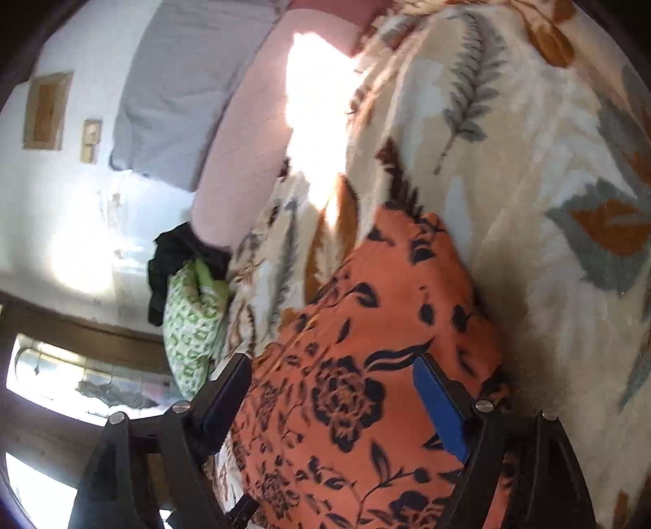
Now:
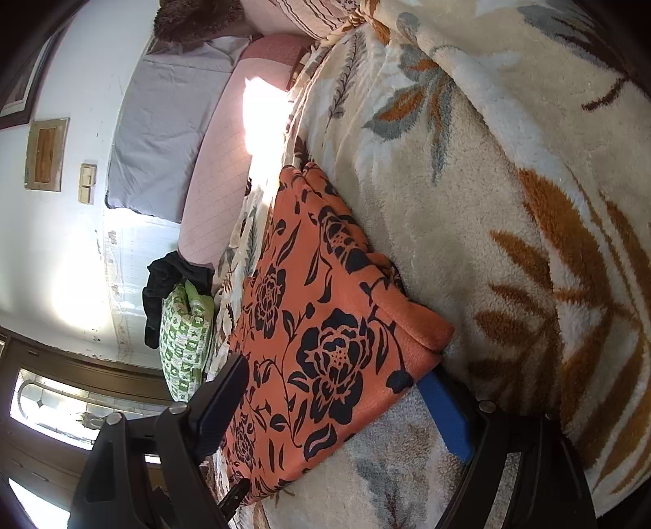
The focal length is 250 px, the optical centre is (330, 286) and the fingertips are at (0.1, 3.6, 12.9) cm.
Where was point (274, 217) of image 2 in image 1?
[352, 271]
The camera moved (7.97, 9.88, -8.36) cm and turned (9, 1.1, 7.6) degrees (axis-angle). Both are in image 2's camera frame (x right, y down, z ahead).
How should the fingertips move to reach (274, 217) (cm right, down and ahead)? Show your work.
Match in image 1: (352, 271)
Lens distortion: small
Without the rotation = (352, 271) rotated by (-9, -1.1, -7.6) degrees = (348, 308)
Shift in y = 308 - 217 = 91 px
Pixels from centre = 308 - 286 = 22 px
Depth = (focal length · move down - pixels from centre · move ahead) / shift = (250 · 9.88 - 22 · (-8.36)) / 91 = (2470 - (-183.92)) / 91 = 2653.92 / 91 = 29.2 cm
Right of the camera ≈ -6.8 cm
Down from the camera ≈ -8.3 cm
Offset = (right, down, depth) - fingertips = (-6.8, -8.3, 29.2) - (0.1, 3.6, 12.9) = (-6.9, -11.9, 16.3) cm
If I closed now, would that point be between the fingertips? no
